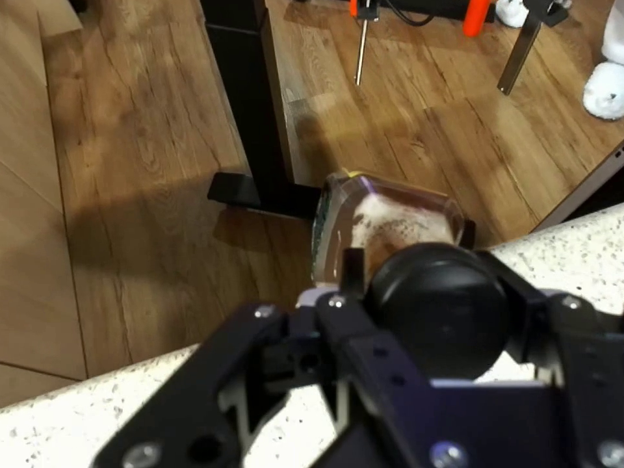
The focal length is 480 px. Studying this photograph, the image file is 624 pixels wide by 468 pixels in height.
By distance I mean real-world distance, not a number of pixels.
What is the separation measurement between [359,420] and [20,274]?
3.166 ft

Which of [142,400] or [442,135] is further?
[442,135]

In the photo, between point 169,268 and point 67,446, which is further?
point 169,268

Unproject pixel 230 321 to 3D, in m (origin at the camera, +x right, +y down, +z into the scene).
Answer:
(-0.020, 0.021, 0.117)

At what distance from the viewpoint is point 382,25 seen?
1.432m

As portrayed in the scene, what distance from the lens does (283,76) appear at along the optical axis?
1375 mm

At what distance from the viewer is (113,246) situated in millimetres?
1187

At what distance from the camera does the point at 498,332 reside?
134 millimetres

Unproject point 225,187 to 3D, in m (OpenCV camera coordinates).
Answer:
(-0.208, -0.112, 1.160)

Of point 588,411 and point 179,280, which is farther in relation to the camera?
point 179,280

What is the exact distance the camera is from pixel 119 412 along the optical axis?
10.97 inches

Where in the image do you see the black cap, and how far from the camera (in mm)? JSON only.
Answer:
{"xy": [441, 308], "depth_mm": 132}

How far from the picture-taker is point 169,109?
4.435 feet

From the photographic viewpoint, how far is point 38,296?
933 millimetres

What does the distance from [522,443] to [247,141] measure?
85.9 centimetres

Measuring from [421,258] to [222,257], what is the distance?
105.8 centimetres

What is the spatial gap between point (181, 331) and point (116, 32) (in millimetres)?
974

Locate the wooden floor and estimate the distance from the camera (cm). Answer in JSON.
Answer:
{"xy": [130, 162], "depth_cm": 128.4}

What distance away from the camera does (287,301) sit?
111.0 cm
